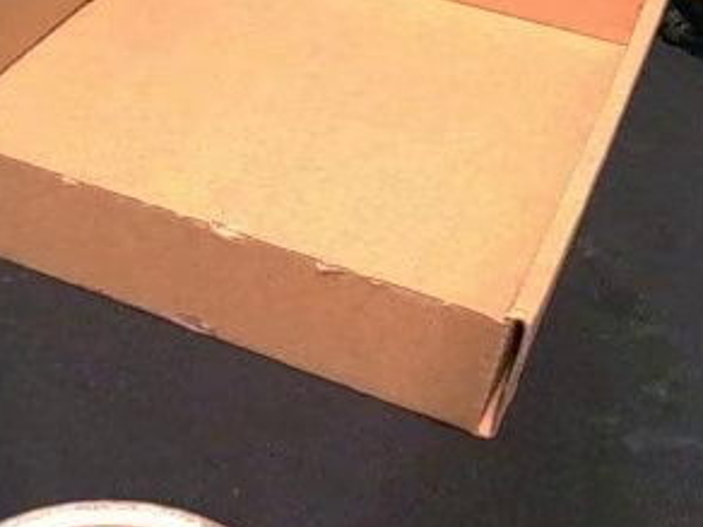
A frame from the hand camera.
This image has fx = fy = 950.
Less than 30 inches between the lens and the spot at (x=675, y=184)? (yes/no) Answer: Yes
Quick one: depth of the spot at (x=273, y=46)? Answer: 14 inches
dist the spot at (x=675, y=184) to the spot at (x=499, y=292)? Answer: 3 inches
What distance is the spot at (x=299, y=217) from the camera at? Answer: 11 inches
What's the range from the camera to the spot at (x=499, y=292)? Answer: 10 inches
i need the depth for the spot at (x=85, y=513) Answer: 7 inches
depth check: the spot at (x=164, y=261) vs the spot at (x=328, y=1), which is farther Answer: The spot at (x=328, y=1)
